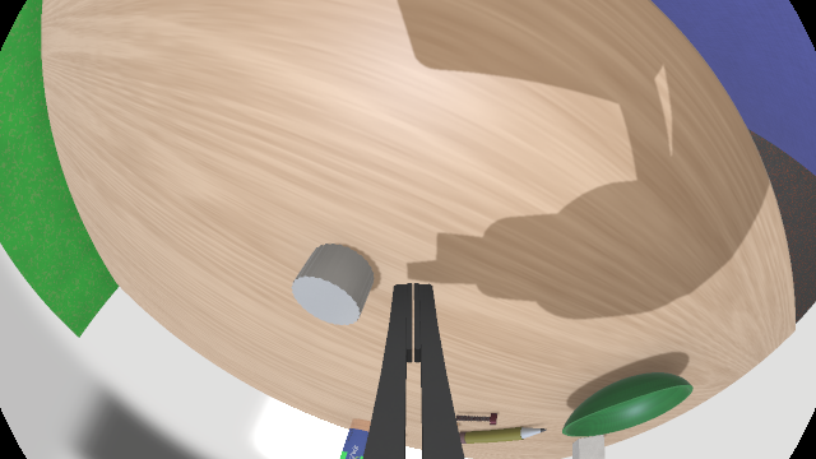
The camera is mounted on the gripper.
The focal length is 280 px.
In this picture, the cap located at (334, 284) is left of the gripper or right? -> left
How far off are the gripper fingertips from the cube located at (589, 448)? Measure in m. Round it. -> 0.39
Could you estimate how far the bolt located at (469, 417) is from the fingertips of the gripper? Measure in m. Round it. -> 0.18
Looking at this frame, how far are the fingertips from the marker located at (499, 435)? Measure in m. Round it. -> 0.25
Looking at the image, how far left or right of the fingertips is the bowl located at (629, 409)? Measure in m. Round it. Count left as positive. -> -0.20
